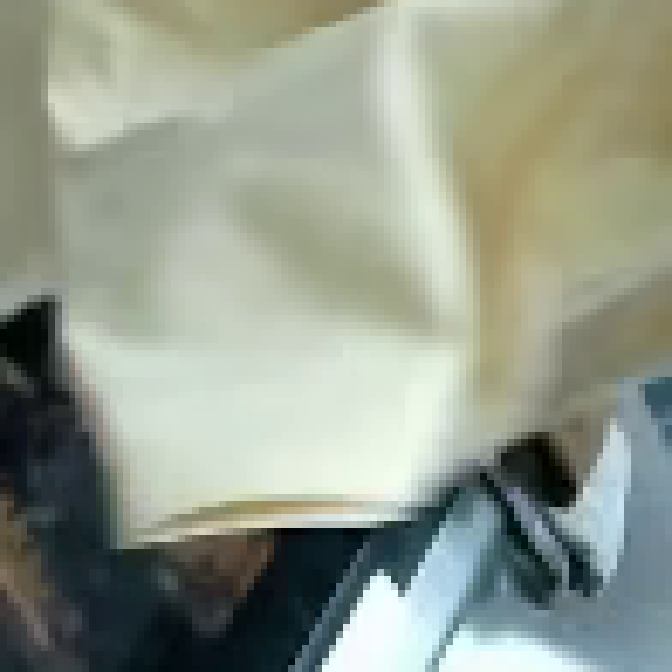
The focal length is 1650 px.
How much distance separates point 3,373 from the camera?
619mm

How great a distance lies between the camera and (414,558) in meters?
0.85

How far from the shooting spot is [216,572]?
70.4cm

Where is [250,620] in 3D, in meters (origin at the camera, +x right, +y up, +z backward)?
(-0.037, -0.125, -0.715)

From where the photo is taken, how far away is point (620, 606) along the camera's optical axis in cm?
104.3

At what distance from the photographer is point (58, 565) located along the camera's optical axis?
0.62 m

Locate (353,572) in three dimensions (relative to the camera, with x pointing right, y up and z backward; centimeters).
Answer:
(0.9, -11.5, -79.8)

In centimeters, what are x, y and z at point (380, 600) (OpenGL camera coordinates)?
(2.2, -13.0, -80.7)

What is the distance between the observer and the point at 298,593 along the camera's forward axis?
0.75 meters

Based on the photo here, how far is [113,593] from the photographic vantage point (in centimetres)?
64.1

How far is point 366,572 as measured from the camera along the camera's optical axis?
80.6 centimetres

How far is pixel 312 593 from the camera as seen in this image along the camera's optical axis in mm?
761

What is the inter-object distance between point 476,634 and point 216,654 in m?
0.23
